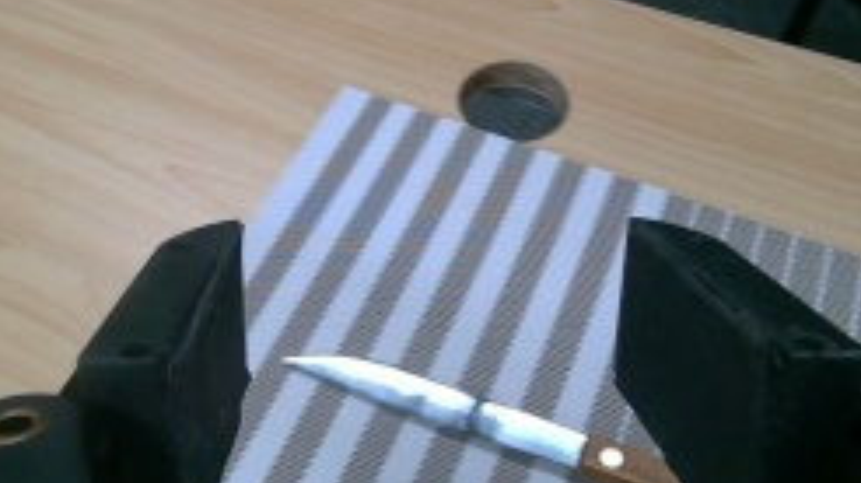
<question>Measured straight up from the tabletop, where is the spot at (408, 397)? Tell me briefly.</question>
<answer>Its height is 0.0 inches.</answer>
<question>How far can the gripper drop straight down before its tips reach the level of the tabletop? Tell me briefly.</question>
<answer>I'd estimate 6.4 inches.</answer>
